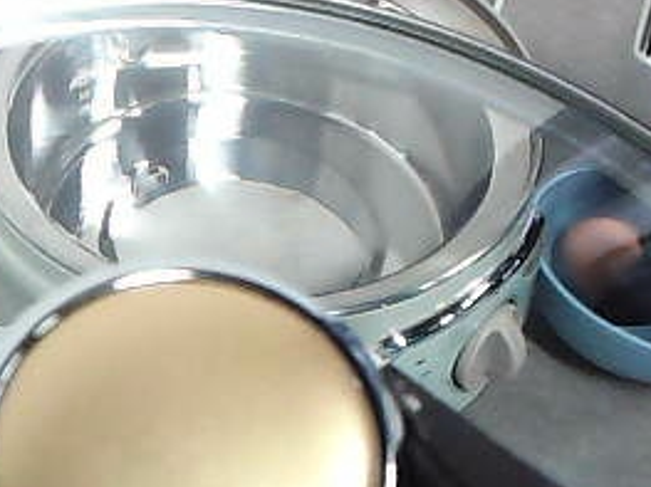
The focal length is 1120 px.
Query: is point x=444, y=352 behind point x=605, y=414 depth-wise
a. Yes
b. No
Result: b.
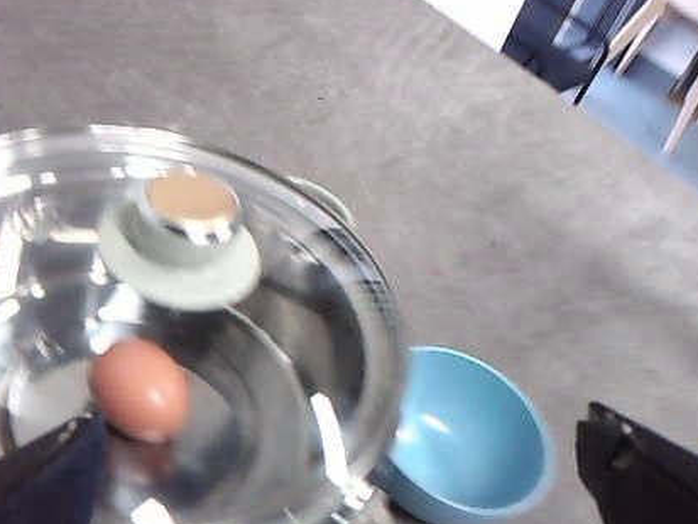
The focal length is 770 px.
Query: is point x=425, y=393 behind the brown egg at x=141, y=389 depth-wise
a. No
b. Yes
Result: b.
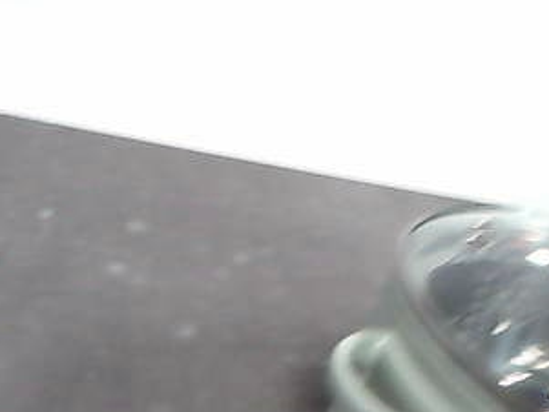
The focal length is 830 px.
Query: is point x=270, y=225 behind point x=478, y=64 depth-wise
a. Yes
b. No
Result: b.
